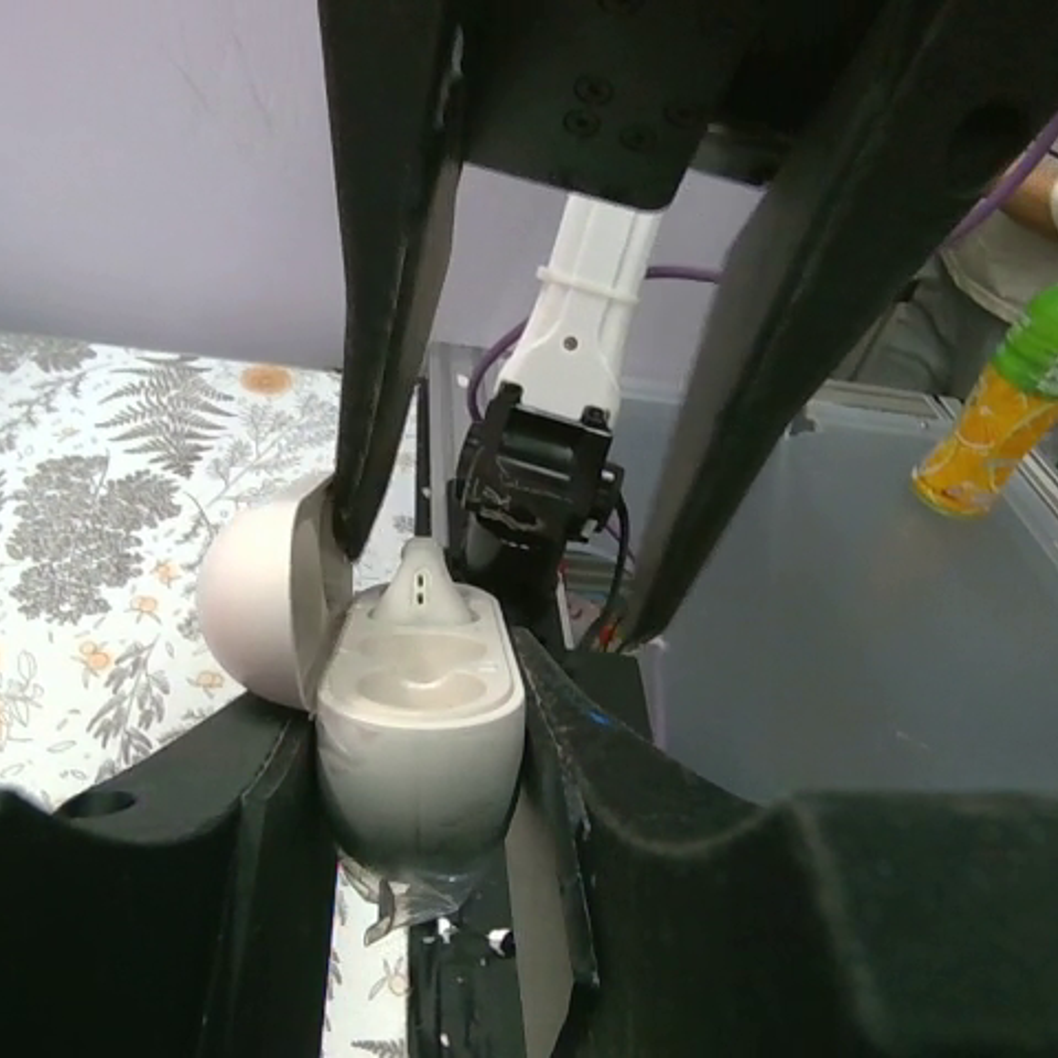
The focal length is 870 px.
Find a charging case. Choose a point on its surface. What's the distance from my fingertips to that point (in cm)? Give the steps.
Where the fingertips would meet: pixel (424, 641), depth ≈ 14.9 cm
Charging case: pixel (402, 666), depth ≈ 10.7 cm
Forward = object depth − fingertip depth = 10.7 − 14.9 = -4.2 cm
Right of the fingertips ≈ -0.2 cm
Down from the fingertips ≈ -0.2 cm
Straight-line distance = √(forward² + right² + down²) = √((-4.2)² + (-0.2)² + (-0.2)²) = 4.2 cm
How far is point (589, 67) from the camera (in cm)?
13.2
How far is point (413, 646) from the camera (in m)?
0.11
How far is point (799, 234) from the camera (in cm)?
10.7
